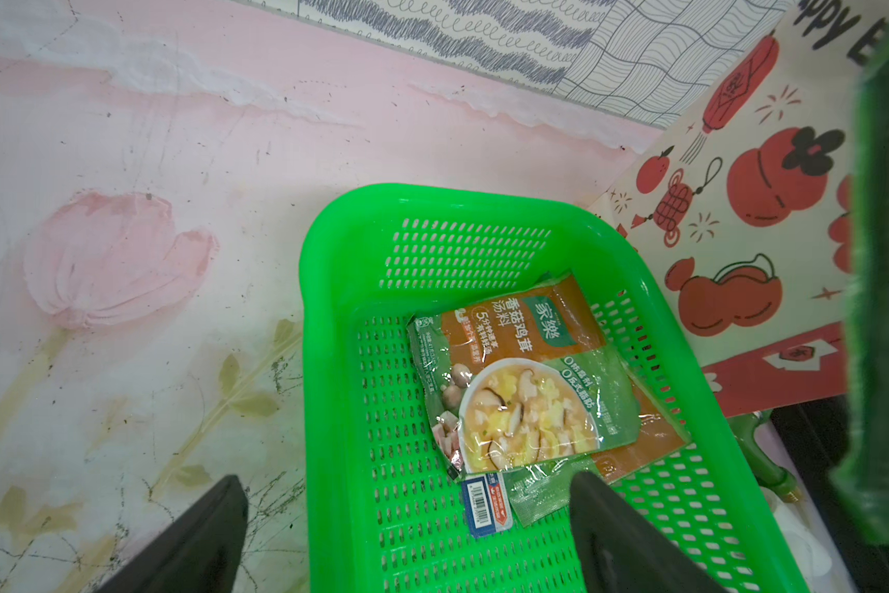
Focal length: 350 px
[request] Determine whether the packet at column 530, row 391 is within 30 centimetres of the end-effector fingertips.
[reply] yes
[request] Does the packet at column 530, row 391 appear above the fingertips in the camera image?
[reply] yes
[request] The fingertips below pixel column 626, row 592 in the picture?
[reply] no
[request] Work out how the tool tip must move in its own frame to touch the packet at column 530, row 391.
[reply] right 9.2 centimetres, down 8.9 centimetres and forward 14.0 centimetres
